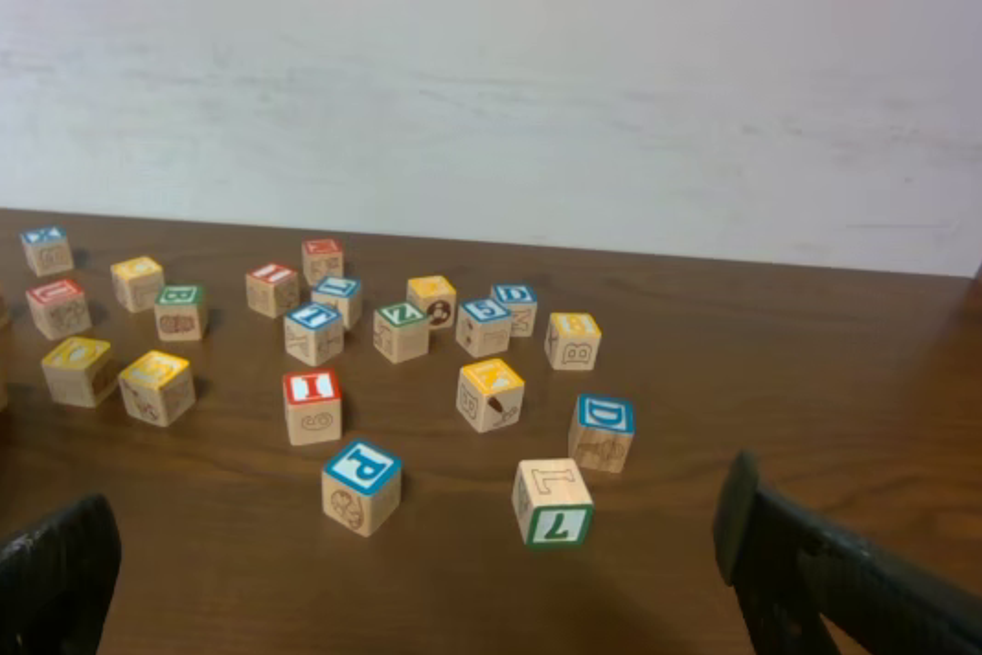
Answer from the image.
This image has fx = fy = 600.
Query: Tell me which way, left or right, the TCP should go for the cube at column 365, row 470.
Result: Left
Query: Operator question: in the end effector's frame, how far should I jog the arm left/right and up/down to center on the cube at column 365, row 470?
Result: 0.025 m to the left and 0.113 m down
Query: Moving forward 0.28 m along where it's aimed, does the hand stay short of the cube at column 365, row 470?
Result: No
